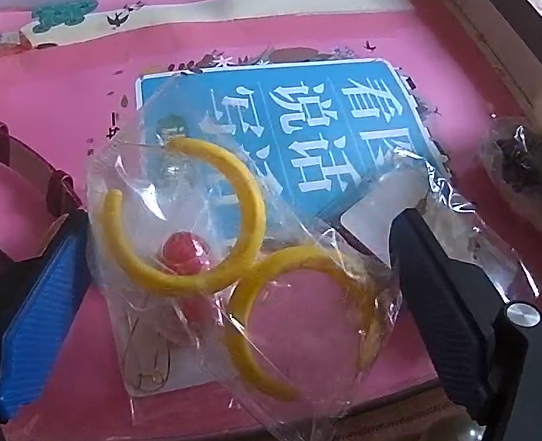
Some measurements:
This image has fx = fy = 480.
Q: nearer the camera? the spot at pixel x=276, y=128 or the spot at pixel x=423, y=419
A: the spot at pixel x=423, y=419
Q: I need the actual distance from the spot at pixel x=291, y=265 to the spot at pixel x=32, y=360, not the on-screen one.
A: 6.0 centimetres
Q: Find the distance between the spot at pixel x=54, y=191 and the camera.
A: 15.3 centimetres
